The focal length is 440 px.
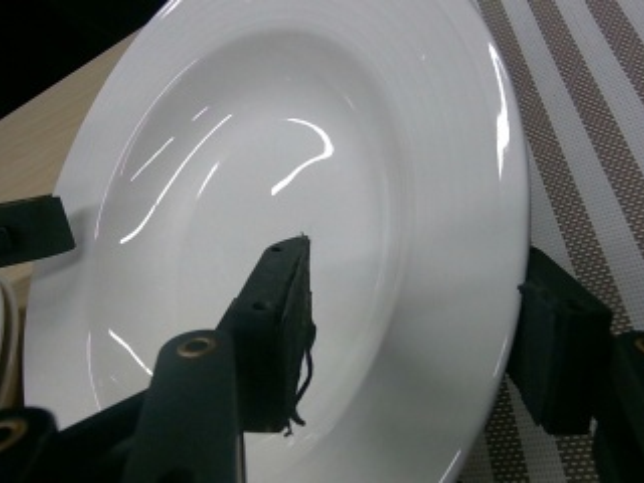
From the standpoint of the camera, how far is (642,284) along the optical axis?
144mm

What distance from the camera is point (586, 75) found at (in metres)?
0.19

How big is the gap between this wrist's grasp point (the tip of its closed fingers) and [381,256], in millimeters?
6

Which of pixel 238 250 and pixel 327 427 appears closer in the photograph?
pixel 327 427

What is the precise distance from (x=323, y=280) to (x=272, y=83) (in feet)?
0.26

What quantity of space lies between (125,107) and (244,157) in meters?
0.06

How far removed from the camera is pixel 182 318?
0.18 meters

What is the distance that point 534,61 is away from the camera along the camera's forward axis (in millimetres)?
206

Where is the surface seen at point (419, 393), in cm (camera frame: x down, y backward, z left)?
(2.8, -7.8, -1.8)

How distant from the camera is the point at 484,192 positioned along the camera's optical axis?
0.264 feet

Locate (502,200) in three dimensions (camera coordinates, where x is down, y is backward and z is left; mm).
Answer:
(-8, -78, -33)

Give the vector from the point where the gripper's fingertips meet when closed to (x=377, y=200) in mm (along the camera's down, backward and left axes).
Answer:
(-20, -9, 3)

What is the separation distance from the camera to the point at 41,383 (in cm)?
17.9

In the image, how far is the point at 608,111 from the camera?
175 millimetres

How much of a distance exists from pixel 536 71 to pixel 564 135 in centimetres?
4.2

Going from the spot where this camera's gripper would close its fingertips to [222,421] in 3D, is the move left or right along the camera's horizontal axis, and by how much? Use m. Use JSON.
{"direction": "left", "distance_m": 0.031}

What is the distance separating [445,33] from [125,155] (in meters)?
0.15

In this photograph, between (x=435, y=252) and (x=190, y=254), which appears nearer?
(x=435, y=252)

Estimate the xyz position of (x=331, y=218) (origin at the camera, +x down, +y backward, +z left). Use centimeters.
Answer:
(-0.7, -14.0, -0.3)

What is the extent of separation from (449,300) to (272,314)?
3.3cm

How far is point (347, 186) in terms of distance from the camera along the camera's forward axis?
13.6cm

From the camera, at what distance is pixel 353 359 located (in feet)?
0.35

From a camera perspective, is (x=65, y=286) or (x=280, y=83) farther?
(x=65, y=286)

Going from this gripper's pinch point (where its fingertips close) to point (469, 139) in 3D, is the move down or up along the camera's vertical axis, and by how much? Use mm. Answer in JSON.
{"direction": "up", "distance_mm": 29}

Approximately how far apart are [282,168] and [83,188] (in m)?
0.10

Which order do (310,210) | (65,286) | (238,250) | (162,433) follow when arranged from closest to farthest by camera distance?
(162,433), (310,210), (238,250), (65,286)

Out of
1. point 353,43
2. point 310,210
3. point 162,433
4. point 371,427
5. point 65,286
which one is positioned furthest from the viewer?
point 65,286
